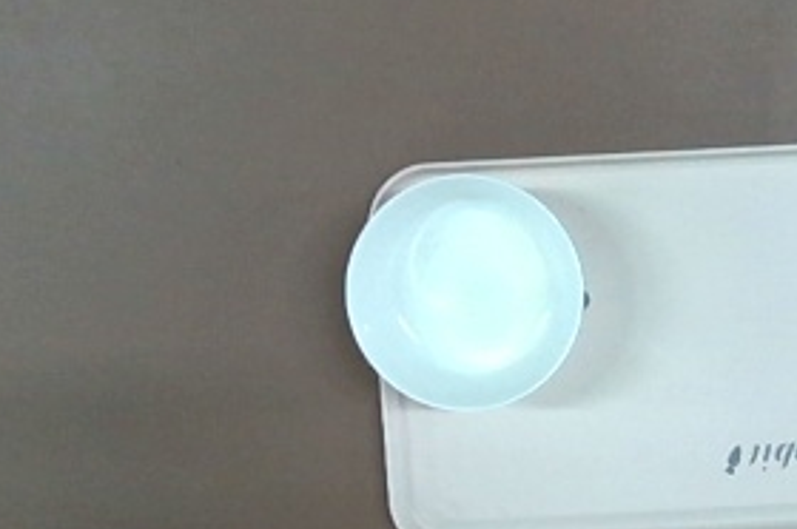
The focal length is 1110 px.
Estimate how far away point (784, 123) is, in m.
0.599
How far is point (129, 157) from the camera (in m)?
0.600
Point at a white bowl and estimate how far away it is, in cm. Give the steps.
Pixel: (462, 280)
Edge pixels: (348, 291), (582, 291)
Span in pixels = 582 - 348 = 234 px
Real span ≈ 11.9 cm
Depth = focal length · real span / span in pixels = 1110 · 11.9 / 234 = 56.4 cm
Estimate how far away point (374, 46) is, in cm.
59.4
